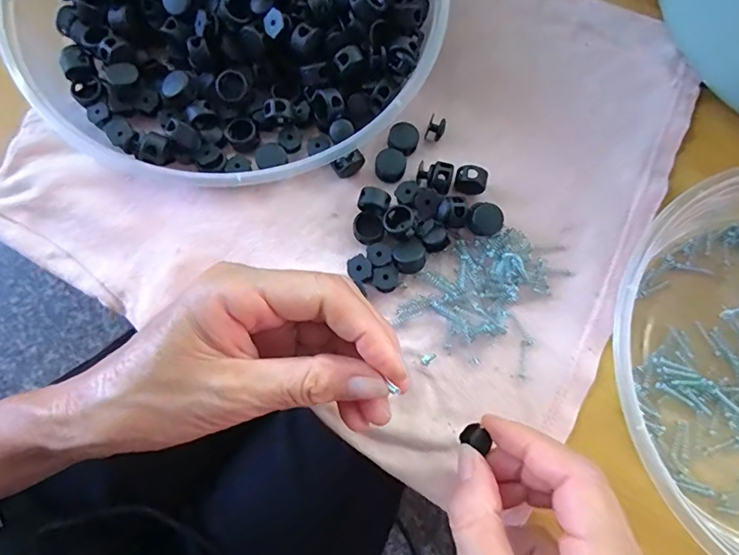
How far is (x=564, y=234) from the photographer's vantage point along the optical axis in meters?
0.266

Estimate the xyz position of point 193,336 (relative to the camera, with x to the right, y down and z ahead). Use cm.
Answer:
(-6.6, 2.2, 17.8)

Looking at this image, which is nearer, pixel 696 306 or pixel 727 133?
pixel 696 306

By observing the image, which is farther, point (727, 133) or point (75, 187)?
point (727, 133)

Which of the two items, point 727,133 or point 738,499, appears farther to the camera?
point 727,133

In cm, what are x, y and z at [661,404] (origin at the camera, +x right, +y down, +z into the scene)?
(15.0, 6.5, 24.4)

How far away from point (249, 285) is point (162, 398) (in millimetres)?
53

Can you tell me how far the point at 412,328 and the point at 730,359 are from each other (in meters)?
0.167

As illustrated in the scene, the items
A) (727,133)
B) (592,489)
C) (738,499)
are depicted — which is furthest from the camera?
(727,133)

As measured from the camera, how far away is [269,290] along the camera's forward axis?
0.179 metres

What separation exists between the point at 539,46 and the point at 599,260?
136 mm

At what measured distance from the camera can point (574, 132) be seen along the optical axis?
11.06 inches

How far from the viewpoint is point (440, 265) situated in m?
0.257

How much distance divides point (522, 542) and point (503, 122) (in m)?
0.221

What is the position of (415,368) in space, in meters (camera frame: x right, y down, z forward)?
(0.024, 0.047, 0.245)

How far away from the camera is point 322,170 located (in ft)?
0.883

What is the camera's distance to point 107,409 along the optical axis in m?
0.180

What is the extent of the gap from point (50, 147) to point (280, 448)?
0.272 meters

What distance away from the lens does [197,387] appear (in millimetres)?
177

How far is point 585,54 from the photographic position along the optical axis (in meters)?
0.290

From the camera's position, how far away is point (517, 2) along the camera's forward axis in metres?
0.292

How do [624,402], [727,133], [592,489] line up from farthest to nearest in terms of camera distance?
[727,133]
[624,402]
[592,489]

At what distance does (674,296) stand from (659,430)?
0.237 ft
